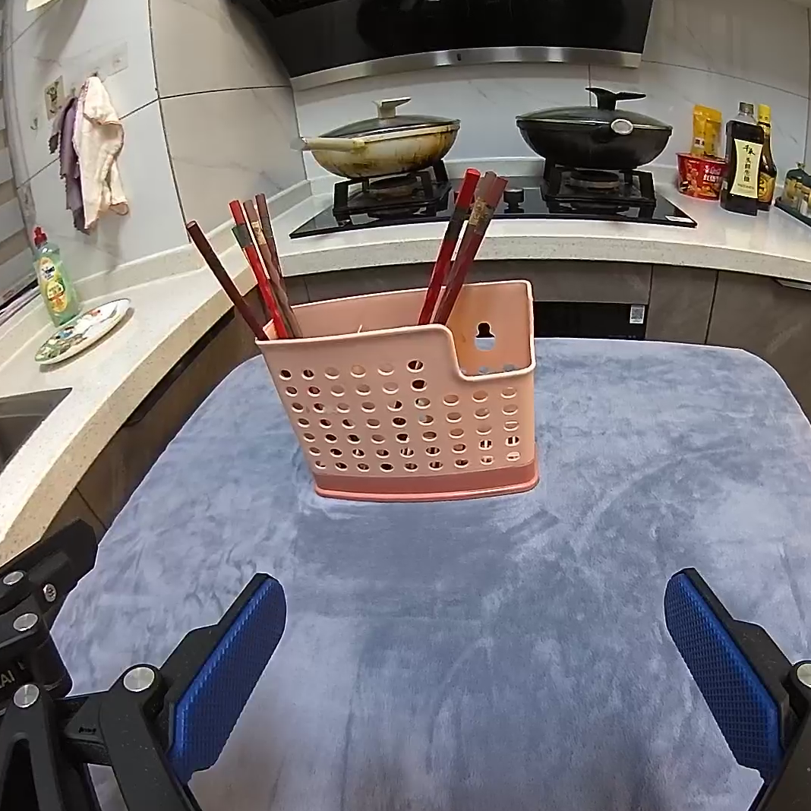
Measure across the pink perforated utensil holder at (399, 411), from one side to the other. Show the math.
Real span ≈ 15.8 cm
Edges: (392, 291), (412, 500)
Span in the image = √((412 - 392)² + (500 - 291)²) = 210 px
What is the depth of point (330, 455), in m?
0.347
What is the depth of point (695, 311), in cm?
73.2
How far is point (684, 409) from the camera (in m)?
0.417
